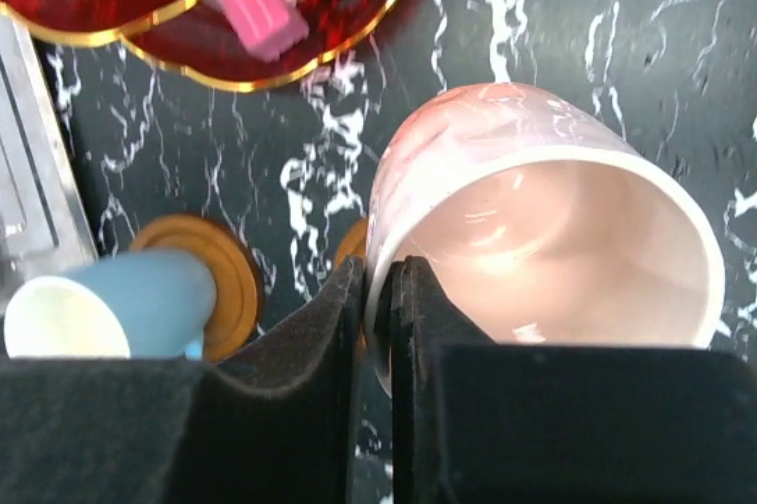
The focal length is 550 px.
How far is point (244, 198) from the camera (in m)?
0.38
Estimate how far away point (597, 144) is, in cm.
12.7
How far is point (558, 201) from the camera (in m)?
0.20
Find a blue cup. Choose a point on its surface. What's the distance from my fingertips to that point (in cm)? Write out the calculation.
Where the fingertips would meet: at (383, 266), depth ≈ 14.9 cm
Blue cup: at (141, 304), depth ≈ 30.9 cm
Forward = object depth − fingertip depth = 30.9 − 14.9 = 16.0 cm
Right of the fingertips ≈ -14.6 cm
Down from the fingertips ≈ 4.0 cm
Straight-line distance = √(forward² + right² + down²) = √(16.0² + (-14.6)² + 4.0²) = 22.0 cm
